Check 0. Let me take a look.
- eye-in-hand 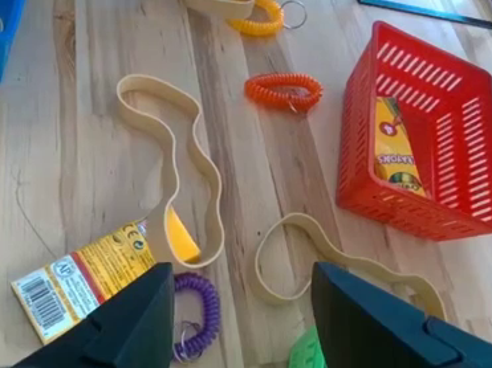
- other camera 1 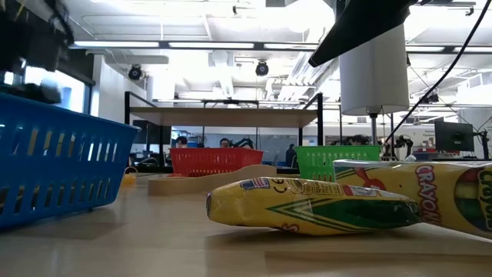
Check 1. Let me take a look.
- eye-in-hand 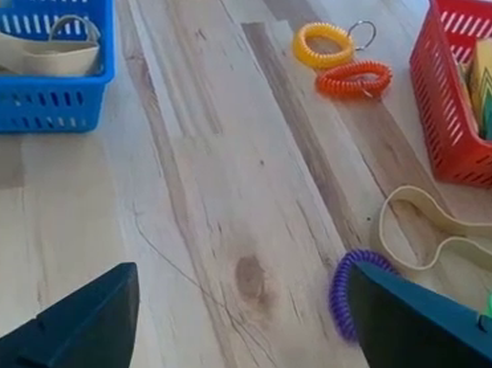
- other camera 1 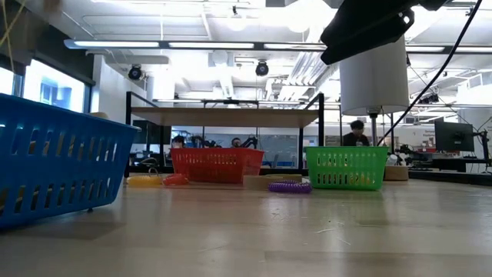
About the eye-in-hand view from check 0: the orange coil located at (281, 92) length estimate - 63 millimeters
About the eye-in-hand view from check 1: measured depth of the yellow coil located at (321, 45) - 366 millimeters
